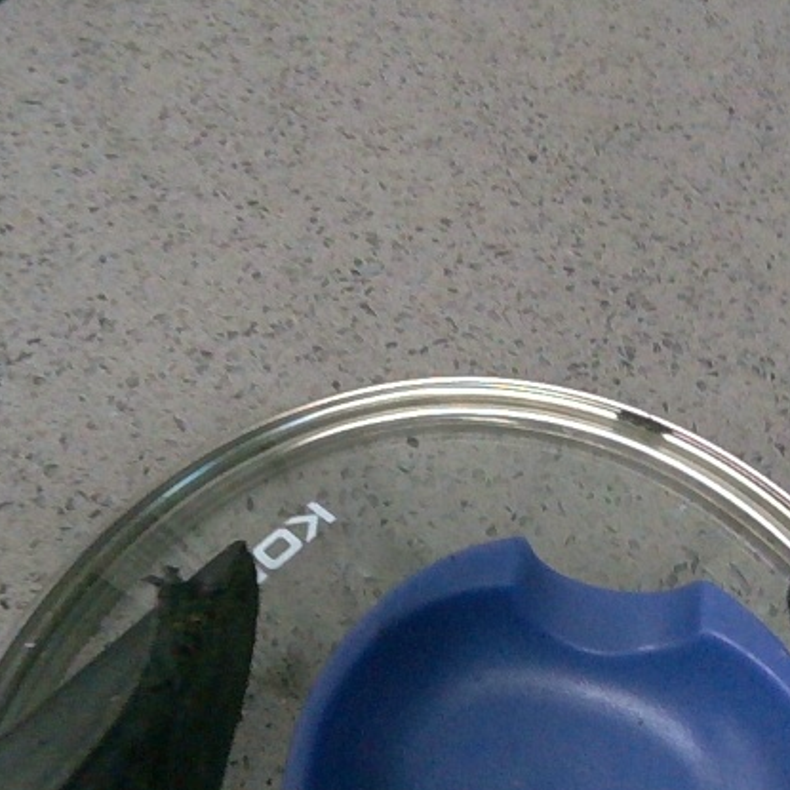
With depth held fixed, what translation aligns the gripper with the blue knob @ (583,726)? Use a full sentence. You point straight at the blue knob @ (583,726) after moving 0.004 m right and 0.000 m down.
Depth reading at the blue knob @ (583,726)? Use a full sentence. The distance between the lens and the blue knob @ (583,726) is 0.080 m.
